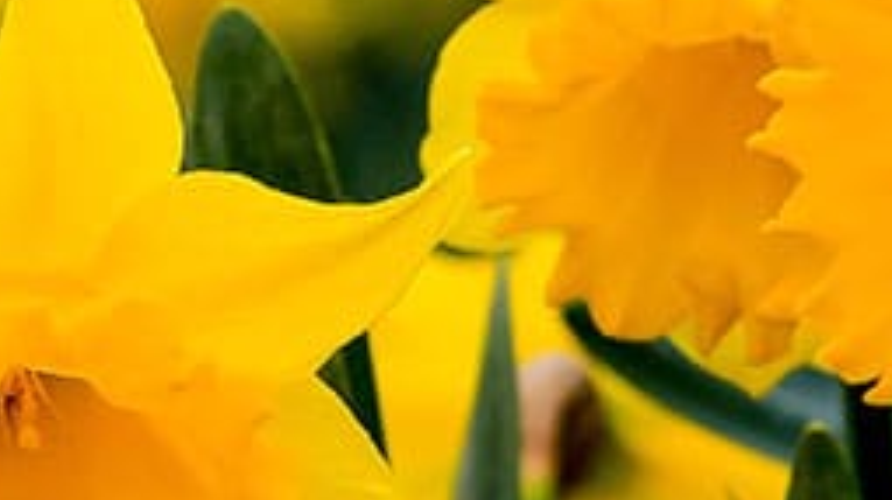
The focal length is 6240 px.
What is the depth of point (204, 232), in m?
0.633
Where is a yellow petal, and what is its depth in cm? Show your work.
Location: (274, 267)
Edges: (103, 281), (435, 243)
Size in the image = √((435 − 103)² + (281 − 243)²) = 334 px
Actual size ≈ 3.4 cm
Depth = focal length × actual size ÷ size in the image = 6240 × 3.4 ÷ 334 = 63.5 cm
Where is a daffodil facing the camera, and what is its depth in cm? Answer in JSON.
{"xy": [12, 424], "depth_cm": 65.5}
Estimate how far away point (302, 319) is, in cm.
63.1
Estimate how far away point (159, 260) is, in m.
0.635
